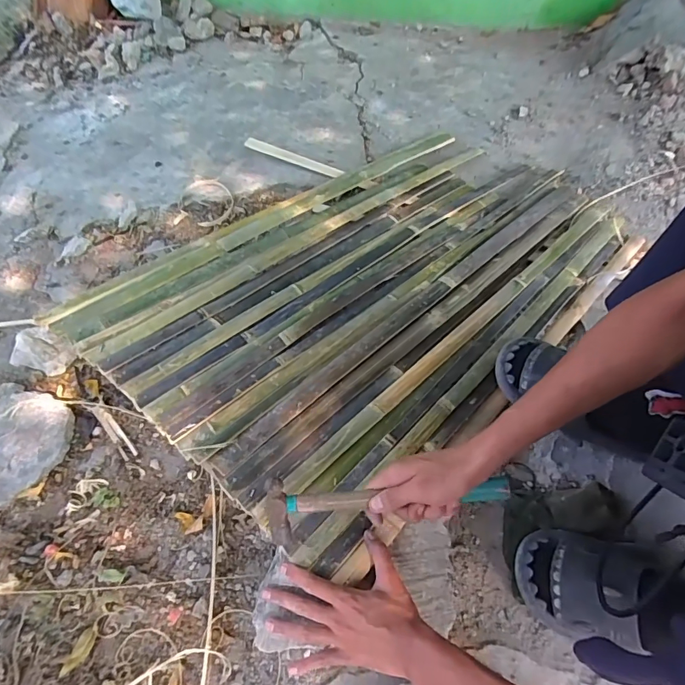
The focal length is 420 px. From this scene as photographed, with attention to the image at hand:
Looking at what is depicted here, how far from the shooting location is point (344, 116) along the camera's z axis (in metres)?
1.275

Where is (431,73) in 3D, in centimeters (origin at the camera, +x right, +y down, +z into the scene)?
(27.4, -82.0, 135.8)

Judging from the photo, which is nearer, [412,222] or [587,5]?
[412,222]

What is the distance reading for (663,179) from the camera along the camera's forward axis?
0.981 metres

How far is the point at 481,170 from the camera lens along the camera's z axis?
43.31 inches

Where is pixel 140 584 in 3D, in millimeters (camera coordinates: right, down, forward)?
(-279, 337, 568)

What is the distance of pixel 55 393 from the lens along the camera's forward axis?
75.9 centimetres

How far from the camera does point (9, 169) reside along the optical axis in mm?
1275

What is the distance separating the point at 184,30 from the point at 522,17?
123.2 cm

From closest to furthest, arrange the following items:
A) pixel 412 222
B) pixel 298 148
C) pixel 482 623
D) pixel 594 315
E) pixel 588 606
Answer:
pixel 588 606 < pixel 482 623 < pixel 594 315 < pixel 412 222 < pixel 298 148

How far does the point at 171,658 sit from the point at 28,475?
1.187 ft

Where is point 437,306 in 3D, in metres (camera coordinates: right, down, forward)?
(0.171, -0.061, 0.763)

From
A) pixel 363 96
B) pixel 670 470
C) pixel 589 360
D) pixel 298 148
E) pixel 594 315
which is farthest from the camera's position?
pixel 363 96

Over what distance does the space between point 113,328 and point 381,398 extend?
469mm

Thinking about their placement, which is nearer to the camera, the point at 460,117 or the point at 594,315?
the point at 594,315

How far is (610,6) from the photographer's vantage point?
1331 millimetres

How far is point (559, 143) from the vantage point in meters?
1.149

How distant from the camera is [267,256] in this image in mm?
839

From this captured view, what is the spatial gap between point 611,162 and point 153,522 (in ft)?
4.107

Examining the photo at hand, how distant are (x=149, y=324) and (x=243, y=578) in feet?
1.432

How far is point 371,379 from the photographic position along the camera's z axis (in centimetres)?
67.9

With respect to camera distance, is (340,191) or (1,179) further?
(1,179)

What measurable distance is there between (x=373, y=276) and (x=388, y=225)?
7.58 inches
